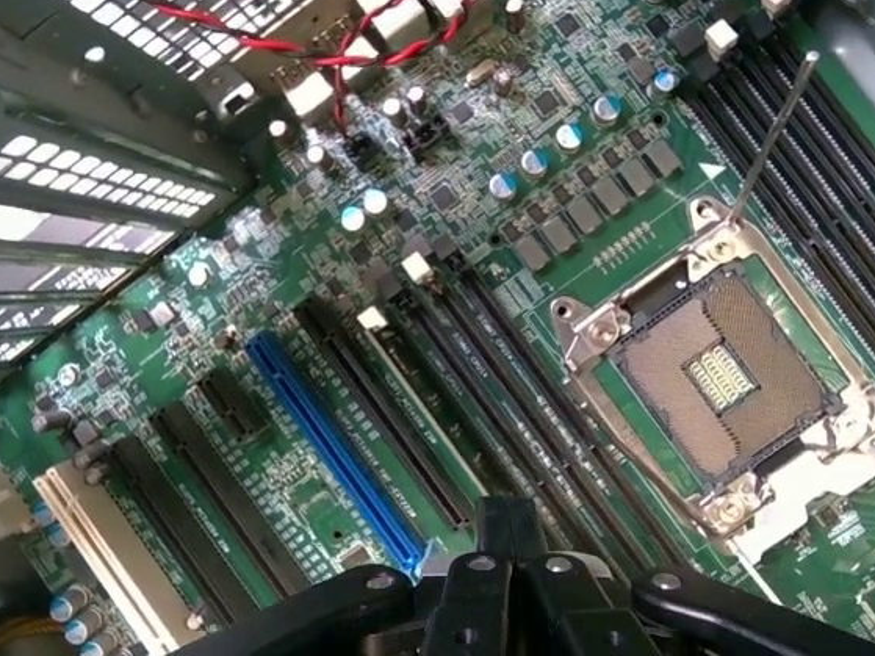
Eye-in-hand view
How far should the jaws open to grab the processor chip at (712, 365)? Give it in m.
about 0.049m
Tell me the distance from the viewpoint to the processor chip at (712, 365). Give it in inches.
about 7.9in
